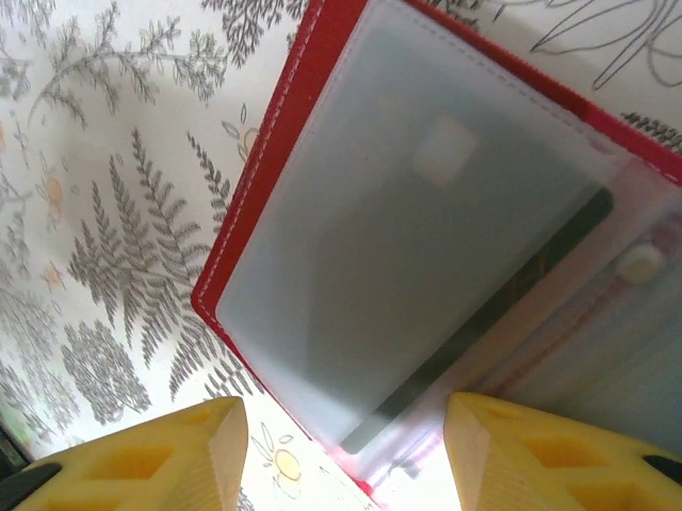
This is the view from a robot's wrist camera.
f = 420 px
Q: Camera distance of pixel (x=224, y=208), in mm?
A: 126 mm from the camera.
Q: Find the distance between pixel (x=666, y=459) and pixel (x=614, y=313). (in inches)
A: About 1 in apart.
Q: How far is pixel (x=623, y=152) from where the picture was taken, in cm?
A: Approximately 6 cm.
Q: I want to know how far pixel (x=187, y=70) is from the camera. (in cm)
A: 12 cm.
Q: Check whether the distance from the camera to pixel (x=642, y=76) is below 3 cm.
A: No.
